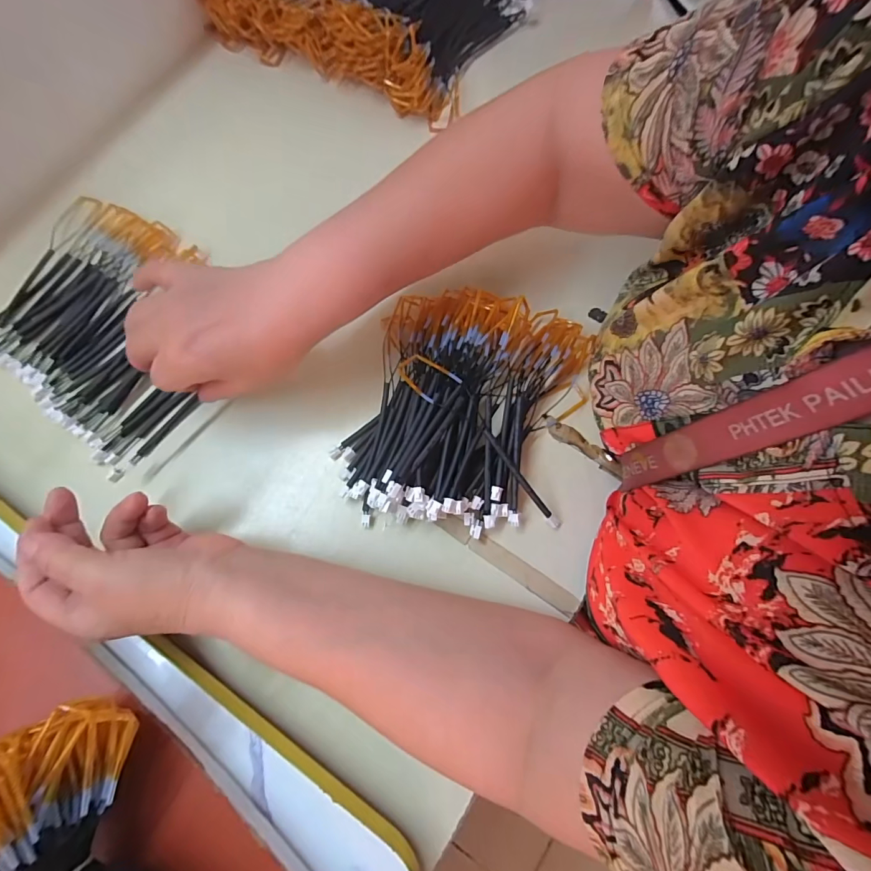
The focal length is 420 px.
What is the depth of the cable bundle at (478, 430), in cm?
31.7
